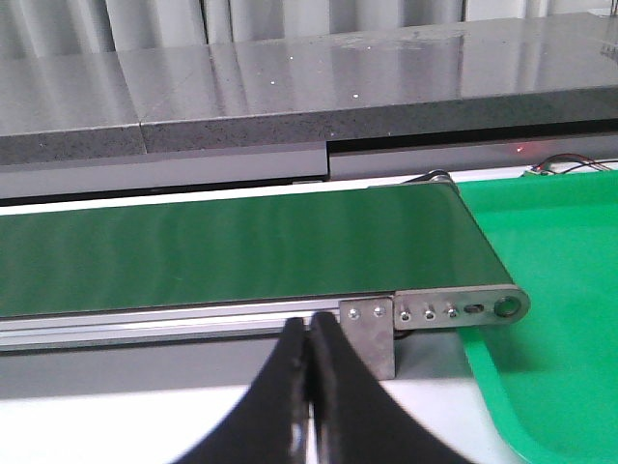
Q: gripper pushed 20 centimeters where it points... still short of the green tray at (541, 291)?
A: yes
Q: The green tray at (541, 291), left of the hand or right of it?
A: My answer: right.
